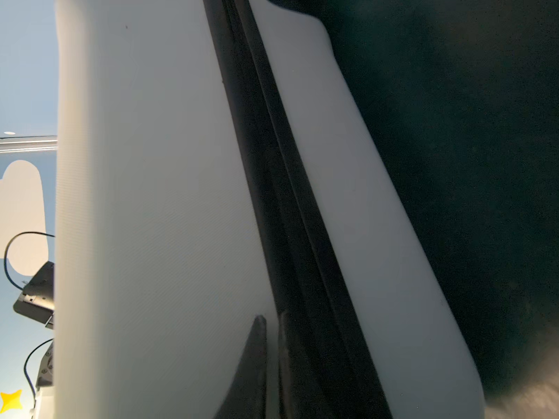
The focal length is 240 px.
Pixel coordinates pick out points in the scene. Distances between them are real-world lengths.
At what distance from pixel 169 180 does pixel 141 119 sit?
2.7 centimetres

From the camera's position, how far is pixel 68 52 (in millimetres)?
91

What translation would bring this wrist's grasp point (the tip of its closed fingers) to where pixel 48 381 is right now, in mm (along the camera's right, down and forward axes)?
(-344, 198, 253)

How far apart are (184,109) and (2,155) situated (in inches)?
35.62

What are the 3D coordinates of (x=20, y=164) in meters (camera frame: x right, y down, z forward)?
(-0.747, -0.121, 0.626)

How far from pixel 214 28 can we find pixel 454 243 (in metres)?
0.184

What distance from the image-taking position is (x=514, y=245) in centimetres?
13.1

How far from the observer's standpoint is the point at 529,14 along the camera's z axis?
10.8cm

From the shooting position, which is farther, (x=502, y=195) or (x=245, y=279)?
(x=502, y=195)

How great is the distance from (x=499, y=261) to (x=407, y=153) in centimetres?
7.8

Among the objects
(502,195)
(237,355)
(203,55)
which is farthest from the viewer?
(502,195)

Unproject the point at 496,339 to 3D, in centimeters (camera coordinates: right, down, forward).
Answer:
(12.3, 6.9, 14.6)

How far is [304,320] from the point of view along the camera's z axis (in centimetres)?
9.1

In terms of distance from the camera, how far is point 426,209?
0.167 m

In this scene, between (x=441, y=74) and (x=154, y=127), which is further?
(x=441, y=74)

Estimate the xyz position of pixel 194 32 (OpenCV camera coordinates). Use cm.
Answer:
(-4.3, -8.3, 11.1)

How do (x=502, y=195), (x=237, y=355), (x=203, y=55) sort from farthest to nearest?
(x=502, y=195), (x=203, y=55), (x=237, y=355)

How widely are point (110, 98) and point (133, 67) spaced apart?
1.7cm

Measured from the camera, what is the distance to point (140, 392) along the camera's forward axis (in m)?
0.077

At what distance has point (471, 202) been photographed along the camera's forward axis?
0.143m

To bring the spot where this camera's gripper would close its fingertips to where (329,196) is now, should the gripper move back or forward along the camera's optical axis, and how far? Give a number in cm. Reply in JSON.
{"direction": "forward", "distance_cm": 2.1}

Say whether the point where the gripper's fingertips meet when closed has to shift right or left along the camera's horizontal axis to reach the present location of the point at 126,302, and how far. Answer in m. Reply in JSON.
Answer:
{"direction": "left", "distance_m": 0.047}

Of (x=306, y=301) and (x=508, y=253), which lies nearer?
(x=306, y=301)

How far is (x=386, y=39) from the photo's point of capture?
0.169 m

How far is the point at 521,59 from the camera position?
11.4 cm

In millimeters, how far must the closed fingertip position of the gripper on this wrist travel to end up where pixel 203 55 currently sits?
121

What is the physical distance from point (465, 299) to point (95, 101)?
221mm
